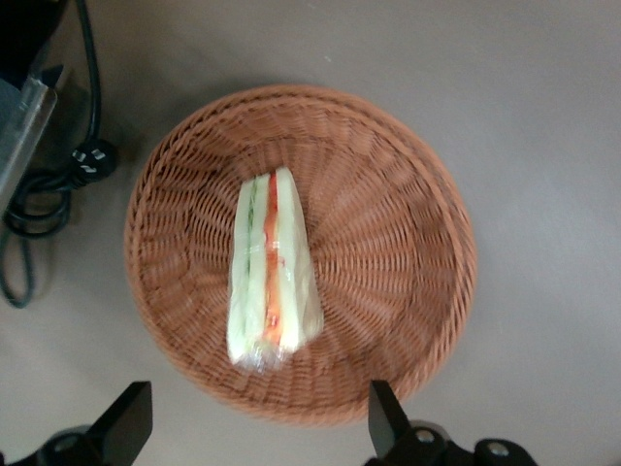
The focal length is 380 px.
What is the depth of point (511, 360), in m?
0.347
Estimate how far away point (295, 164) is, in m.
0.319
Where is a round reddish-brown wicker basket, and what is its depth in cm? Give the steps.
Pixel: (391, 242)
Edges: (147, 326), (451, 181)
Size in pixels = √((451 - 147)² + (326 - 181)²) = 337 px
True size ≈ 27.1 cm
Depth = focal length × true size / size in pixels = 380 × 27.1 / 337 = 30.6 cm
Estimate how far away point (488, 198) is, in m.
0.318
